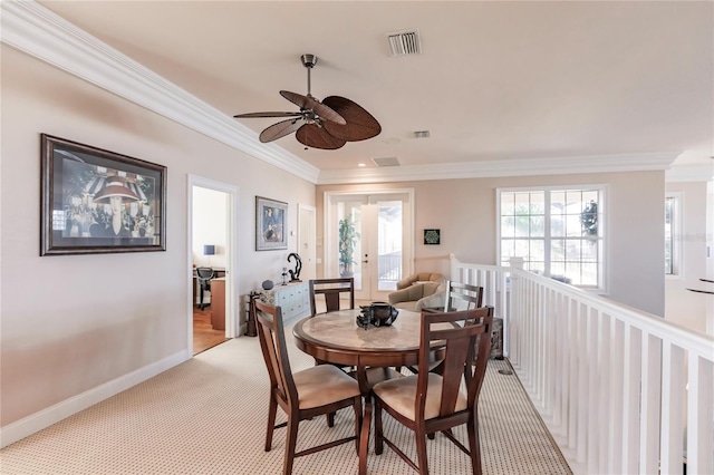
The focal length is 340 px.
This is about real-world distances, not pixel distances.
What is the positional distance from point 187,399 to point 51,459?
0.89m

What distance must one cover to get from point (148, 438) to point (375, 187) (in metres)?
5.59

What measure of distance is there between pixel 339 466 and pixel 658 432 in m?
1.56

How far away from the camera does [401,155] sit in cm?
586

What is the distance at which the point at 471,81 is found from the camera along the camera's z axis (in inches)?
124

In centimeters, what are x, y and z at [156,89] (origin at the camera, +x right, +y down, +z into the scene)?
(-185, -136, 315)

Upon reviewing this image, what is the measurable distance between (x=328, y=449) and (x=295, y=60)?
2.87 m

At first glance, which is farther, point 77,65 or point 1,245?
point 77,65

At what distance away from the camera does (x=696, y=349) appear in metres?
1.04

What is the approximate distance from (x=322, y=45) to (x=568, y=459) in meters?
3.19

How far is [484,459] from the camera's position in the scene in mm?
2064

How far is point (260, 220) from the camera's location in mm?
5086

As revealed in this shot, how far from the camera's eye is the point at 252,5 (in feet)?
7.01

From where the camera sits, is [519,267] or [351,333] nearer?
[351,333]

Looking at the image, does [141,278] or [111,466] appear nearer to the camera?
[111,466]

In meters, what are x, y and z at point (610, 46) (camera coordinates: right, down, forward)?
(1.89, -1.43, 2.54)

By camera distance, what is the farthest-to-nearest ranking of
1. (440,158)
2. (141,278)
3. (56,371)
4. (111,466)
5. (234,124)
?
(440,158)
(234,124)
(141,278)
(56,371)
(111,466)

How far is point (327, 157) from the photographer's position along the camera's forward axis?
5.97m

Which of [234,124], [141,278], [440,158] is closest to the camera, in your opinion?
[141,278]

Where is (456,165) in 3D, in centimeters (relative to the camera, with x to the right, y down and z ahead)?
(190, -137, 647)

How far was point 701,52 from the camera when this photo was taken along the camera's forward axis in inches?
103

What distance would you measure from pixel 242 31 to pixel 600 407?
311cm

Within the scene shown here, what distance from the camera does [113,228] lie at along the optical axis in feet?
9.23
